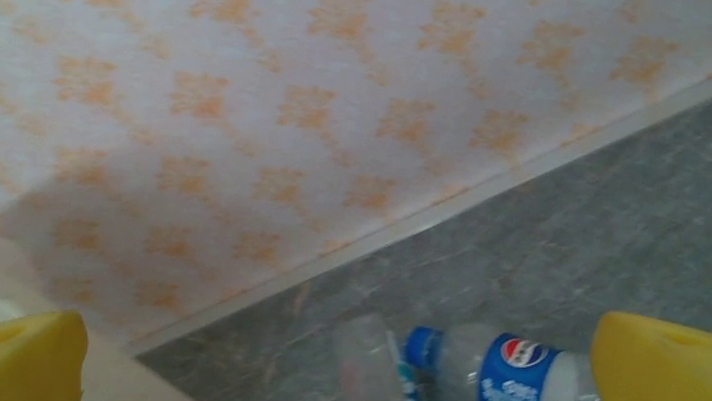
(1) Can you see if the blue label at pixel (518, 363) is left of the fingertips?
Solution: no
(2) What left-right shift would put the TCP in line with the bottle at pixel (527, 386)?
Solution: 11.3cm right
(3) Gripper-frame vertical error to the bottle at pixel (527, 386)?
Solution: 19.0cm down
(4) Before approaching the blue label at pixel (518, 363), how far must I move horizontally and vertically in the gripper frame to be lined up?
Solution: 11.2cm right, 18.7cm down
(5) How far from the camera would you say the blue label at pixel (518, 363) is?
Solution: 31.4cm
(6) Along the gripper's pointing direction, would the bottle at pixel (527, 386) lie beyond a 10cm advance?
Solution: yes
